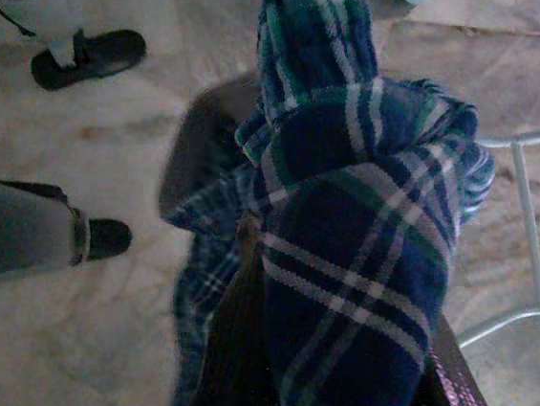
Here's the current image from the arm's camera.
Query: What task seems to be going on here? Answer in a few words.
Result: Handling a piece of fabric
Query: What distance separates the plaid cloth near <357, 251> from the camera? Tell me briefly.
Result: In camera coordinates, the plaid cloth near <357, 251> has a depth of 57 millimetres.
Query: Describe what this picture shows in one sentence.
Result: A bunched-up blue, green and white checked cloth is held up close to the camera above a pale floor, with someone's sandal and a white metal frame visible around it.
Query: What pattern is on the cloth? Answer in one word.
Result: Plaid
